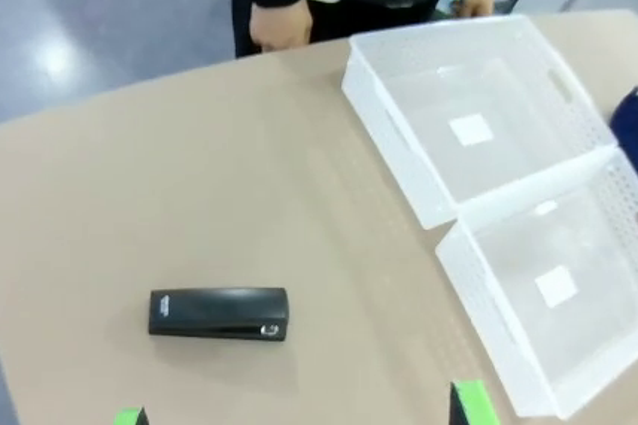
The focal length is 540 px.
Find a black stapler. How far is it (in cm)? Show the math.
Pixel: (219, 312)
Edges: (149, 314), (288, 314)
Size in the image = 288 - 149 = 139 px
True size: about 11.2 cm
Distance from the camera = focal length * true size / size in the image = 540 * 11.2 / 139 = 43.5 cm
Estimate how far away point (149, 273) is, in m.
0.477
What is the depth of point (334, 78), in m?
0.598
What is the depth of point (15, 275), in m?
0.455
